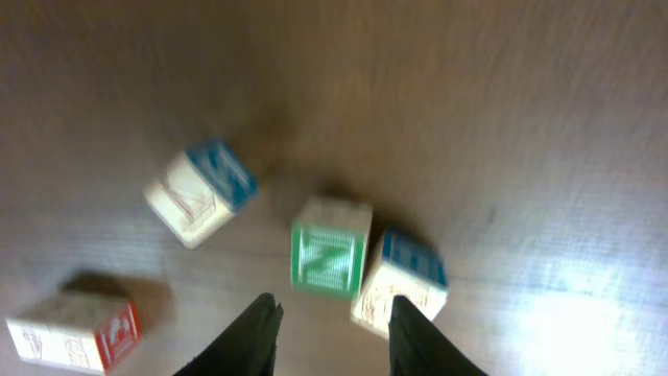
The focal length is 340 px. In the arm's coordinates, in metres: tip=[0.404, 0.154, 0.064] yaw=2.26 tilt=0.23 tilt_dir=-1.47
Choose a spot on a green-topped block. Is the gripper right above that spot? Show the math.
Green-topped block: at (332, 222)
Where the gripper would land: (350, 247)
Offset right in the image: about -0.009 m
Offset up in the image: about 0.005 m
Image right, in the arm's axes = (cos(yaw), sin(yaw)) = (cos(2.26), sin(2.26)) = (-0.636, 0.772)
Image up, in the arm's axes = (-sin(yaw), cos(yaw)) = (-0.772, -0.636)
Move = offset right * image right + offset up * image up = -0.009 * (-0.636, 0.772) + 0.005 * (-0.772, -0.636) = (0.002, -0.010) m
New position = tip + move = (0.404, 0.154) + (0.002, -0.010) = (0.406, 0.144) m
Distance to move = sqrt(0.002^2 + (-0.010)^2) = 0.010 m
Lined up (within 0.02 m)? 0.010 < 0.02, so yes
